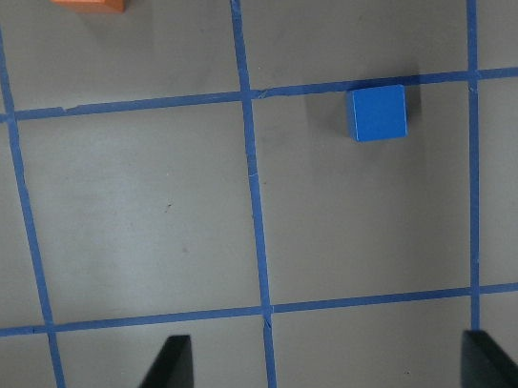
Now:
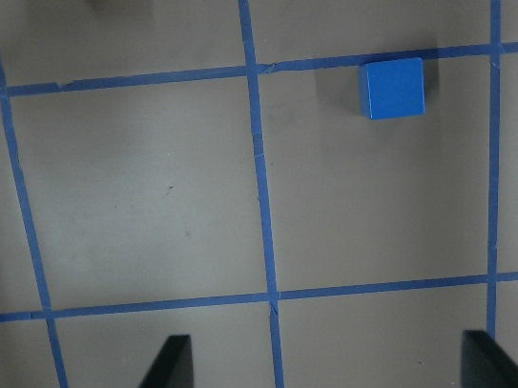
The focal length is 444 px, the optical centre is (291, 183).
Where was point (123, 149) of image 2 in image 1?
[124, 169]
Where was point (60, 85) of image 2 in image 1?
[65, 109]
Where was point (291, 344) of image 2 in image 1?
[284, 356]
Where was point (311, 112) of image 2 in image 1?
[302, 134]
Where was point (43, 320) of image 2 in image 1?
[44, 335]
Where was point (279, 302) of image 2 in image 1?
[273, 315]
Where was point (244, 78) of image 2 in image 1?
[239, 103]
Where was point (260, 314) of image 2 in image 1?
[255, 327]
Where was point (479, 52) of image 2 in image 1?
[458, 79]
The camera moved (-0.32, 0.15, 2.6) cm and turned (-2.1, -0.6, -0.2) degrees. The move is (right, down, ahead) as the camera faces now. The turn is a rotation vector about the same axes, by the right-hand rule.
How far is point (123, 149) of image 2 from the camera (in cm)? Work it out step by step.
In image 1: (124, 169)
Lens distortion: small
Without the rotation = (124, 169) rotated by (2.1, 0.6, 0.2) degrees = (129, 152)
Shift in x = 129 - 123 = 6 px, too small to triangulate
Depth by eye ≈ 44.5 cm
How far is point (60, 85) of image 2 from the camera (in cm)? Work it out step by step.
In image 1: (65, 109)
Lens distortion: small
Without the rotation = (65, 109) rotated by (2.1, 0.6, 0.2) degrees = (70, 92)
Shift in x = 70 - 60 = 10 px
Pixels from centre = 70 - 291 = -221 px
Depth = (focal length * move right - pixels from centre * move ahead) / shift = (444 * (-0.32) - (-221) * 2.6) / 10 = (-142.08 - (-574.6)) / 10 = 432.52 / 10 = 43.3 cm
